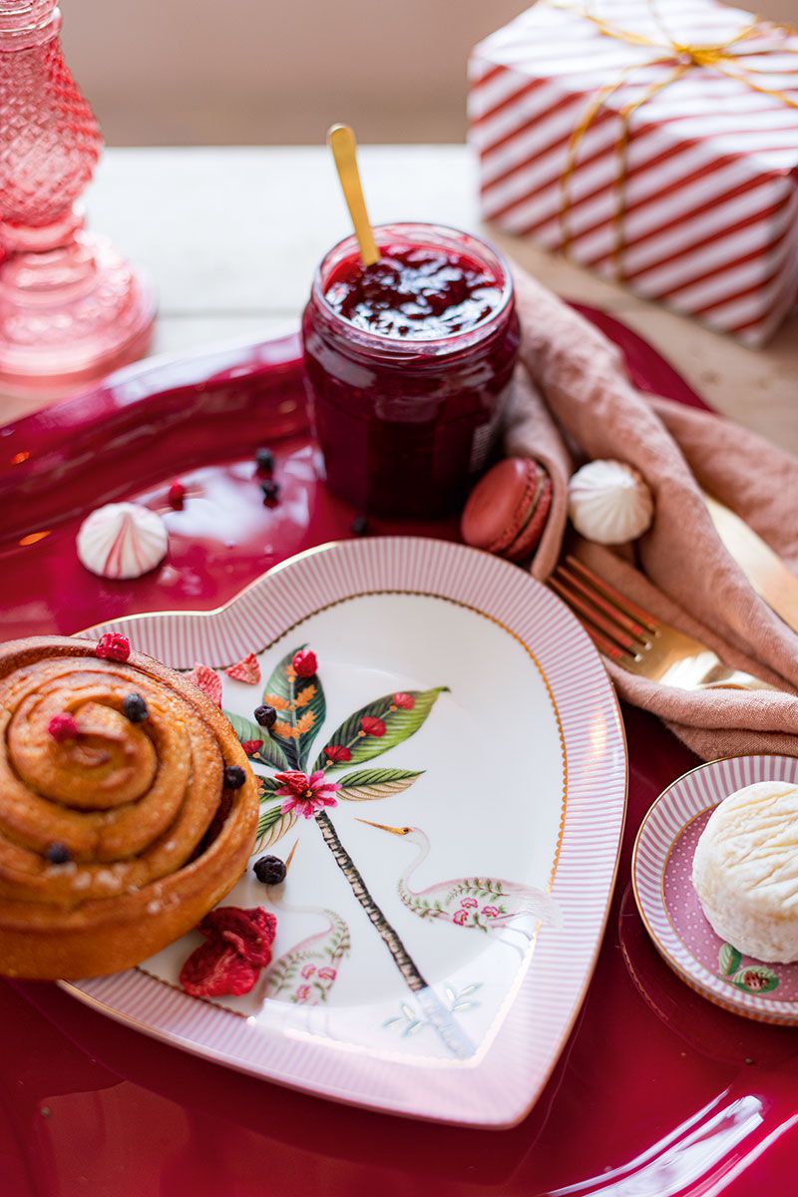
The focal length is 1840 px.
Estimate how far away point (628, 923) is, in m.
0.572
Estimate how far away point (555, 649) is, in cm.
62.2
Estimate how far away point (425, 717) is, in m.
0.616
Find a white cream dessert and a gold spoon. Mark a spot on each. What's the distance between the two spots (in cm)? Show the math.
White cream dessert: pixel (122, 541), depth ≈ 64.4 cm
Gold spoon: pixel (353, 188), depth ≈ 63.5 cm
Gap across the image ≈ 14.6 cm
Depth gap = 64.4 − 63.5 = 0.9 cm
Total distance = √(gap across the image² + depth gap²) = √(14.6² + 0.9²) = 14.6 cm
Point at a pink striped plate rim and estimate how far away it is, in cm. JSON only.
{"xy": [576, 830], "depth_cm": 58.0}
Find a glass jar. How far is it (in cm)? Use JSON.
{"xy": [408, 384], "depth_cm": 61.9}
